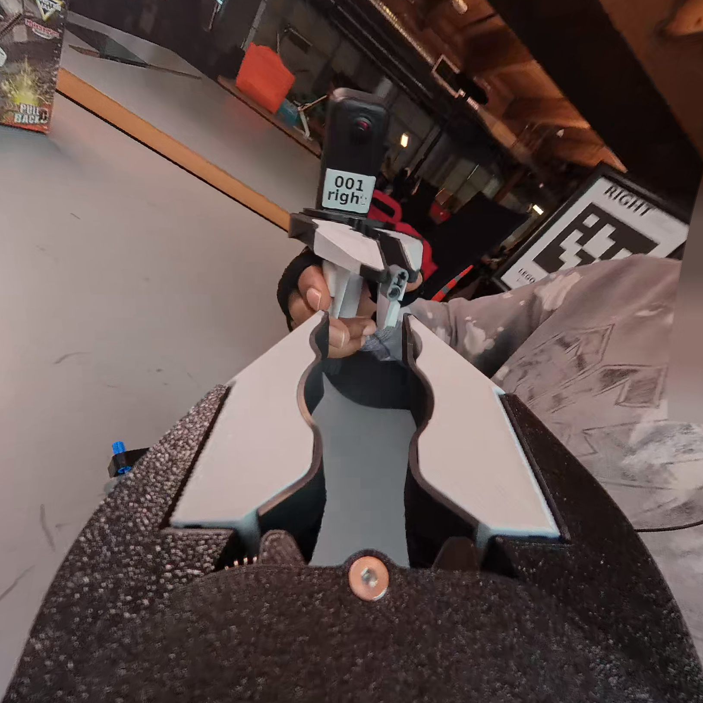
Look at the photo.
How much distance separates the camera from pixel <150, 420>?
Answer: roughly 23.2 centimetres
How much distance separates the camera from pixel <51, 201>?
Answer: roughly 34.0 centimetres
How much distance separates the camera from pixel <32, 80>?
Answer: roughly 37.8 centimetres
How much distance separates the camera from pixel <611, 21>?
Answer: roughly 289.4 centimetres
